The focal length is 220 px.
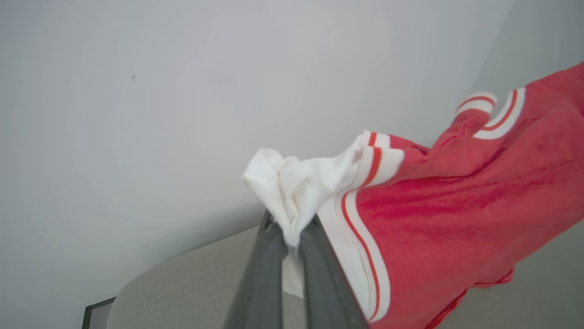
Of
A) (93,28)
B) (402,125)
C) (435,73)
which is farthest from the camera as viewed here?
(402,125)

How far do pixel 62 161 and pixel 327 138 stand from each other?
52.3cm

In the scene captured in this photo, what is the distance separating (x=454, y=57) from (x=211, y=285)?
29.71 inches

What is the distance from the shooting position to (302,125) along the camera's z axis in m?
0.499

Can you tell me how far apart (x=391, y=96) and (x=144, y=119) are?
52.6 centimetres

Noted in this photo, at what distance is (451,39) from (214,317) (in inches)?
29.98

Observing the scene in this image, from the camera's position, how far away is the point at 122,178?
428 mm

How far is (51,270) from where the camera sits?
516 millimetres

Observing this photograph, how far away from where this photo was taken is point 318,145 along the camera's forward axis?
1.831 ft

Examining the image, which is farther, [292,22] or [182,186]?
[182,186]

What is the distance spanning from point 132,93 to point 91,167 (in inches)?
6.55

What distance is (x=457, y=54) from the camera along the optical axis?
0.523 meters

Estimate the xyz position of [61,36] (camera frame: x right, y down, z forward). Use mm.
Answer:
(-301, -180, 267)

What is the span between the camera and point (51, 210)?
1.358 feet

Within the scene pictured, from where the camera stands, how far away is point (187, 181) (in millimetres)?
487

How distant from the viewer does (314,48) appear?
0.398 metres

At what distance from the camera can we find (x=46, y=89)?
29.5 centimetres

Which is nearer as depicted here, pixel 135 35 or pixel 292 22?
pixel 135 35

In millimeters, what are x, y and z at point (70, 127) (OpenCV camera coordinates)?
(-352, -77, 338)

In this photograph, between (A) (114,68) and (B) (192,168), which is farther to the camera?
(B) (192,168)

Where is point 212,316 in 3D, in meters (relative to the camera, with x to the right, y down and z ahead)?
(-0.145, 0.257, 0.401)

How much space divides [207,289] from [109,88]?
39.0cm

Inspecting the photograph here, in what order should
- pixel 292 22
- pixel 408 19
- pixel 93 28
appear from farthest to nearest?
pixel 408 19 → pixel 292 22 → pixel 93 28
